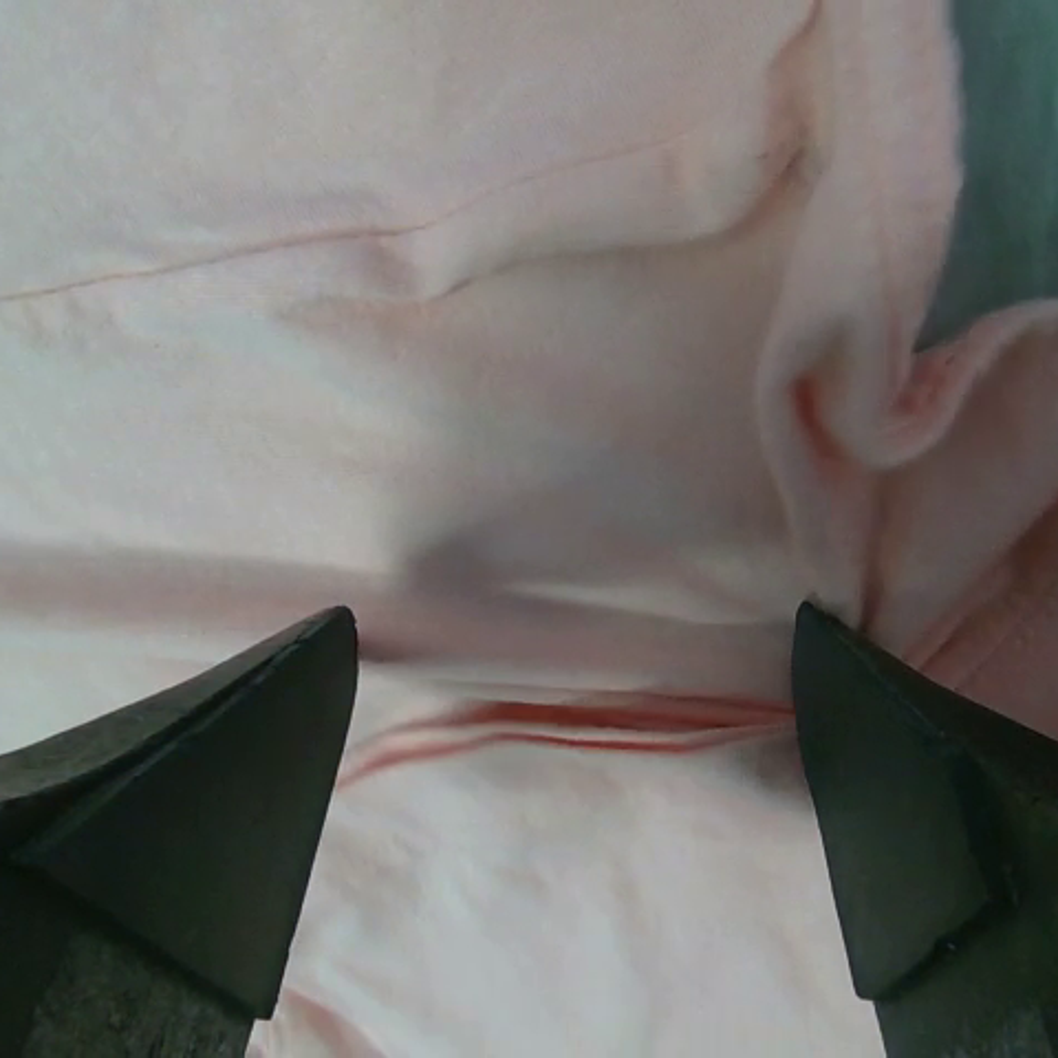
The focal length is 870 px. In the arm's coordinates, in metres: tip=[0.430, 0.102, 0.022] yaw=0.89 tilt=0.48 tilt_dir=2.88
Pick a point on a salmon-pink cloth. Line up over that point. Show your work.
Salmon-pink cloth: pixel (483, 325)
Going straight down, the gripper lands at: (581, 608)
Offset right in the image: about -0.015 m
Offset up in the image: about 0.050 m
Image right, in the arm's axes = (cos(yaw), sin(yaw)) = (cos(0.89), sin(0.89)) = (0.629, 0.777)
Image up, in the arm's axes = (-sin(yaw), cos(yaw)) = (-0.777, 0.629)
Move = offset right * image right + offset up * image up = -0.015 * (0.629, 0.777) + 0.050 * (-0.777, 0.629) = (-0.048, 0.020) m
Target = tip + move = (0.430, 0.102) + (-0.048, 0.020) = (0.382, 0.122) m
Distance to move = sqrt((-0.048)^2 + 0.020^2) = 0.052 m
Lined up before the move (within 0.02 m)? 0.052 >= 0.02, so no
